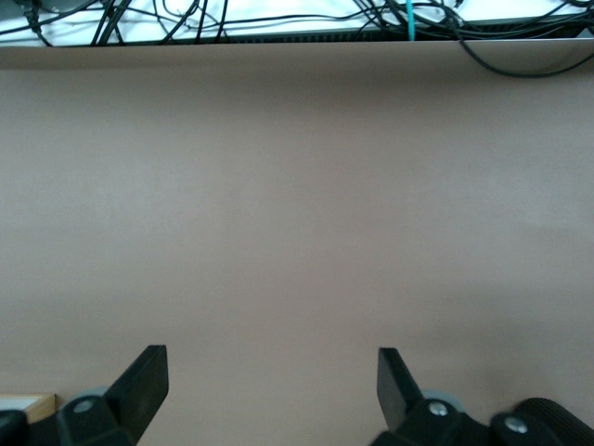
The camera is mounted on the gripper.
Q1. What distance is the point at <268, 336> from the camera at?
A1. I'd estimate 55.4cm.

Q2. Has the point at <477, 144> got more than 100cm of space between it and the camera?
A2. no

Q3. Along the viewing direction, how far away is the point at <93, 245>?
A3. Roughly 56.6cm.

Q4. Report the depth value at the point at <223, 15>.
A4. 56.6cm.

